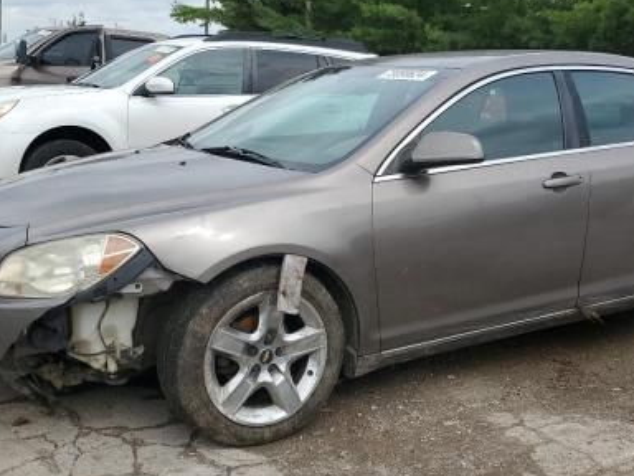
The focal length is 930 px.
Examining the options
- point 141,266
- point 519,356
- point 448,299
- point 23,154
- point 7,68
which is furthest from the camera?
point 7,68

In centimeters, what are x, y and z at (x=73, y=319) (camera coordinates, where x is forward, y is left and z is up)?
(358, 92, -31)

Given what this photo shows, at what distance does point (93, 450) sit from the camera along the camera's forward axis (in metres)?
3.73

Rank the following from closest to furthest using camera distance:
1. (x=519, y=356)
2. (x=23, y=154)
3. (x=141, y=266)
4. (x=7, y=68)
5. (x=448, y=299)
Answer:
(x=141, y=266)
(x=448, y=299)
(x=519, y=356)
(x=23, y=154)
(x=7, y=68)

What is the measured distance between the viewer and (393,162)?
159 inches

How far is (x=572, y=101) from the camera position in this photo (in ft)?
15.4

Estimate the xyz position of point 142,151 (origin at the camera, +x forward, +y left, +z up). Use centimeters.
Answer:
(478, 88, 44)

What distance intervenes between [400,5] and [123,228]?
23120mm

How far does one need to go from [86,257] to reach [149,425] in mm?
869

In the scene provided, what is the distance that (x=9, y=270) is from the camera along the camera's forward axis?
3538 mm

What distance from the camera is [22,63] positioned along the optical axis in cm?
1173

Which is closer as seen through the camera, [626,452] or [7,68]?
[626,452]

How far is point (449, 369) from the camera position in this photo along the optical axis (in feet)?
15.4

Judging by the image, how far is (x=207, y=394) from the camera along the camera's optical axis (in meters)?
3.62

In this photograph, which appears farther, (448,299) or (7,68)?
(7,68)

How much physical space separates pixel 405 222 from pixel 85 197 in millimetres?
1327

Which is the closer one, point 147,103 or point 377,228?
point 377,228

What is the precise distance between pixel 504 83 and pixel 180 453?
90.5 inches

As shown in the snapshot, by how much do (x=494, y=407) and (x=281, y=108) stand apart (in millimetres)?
1870

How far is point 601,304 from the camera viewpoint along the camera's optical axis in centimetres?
470

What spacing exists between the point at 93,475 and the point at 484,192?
6.74 ft

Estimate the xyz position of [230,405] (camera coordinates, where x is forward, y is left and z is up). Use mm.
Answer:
(3689, 341, -662)

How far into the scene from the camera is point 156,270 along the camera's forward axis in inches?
139
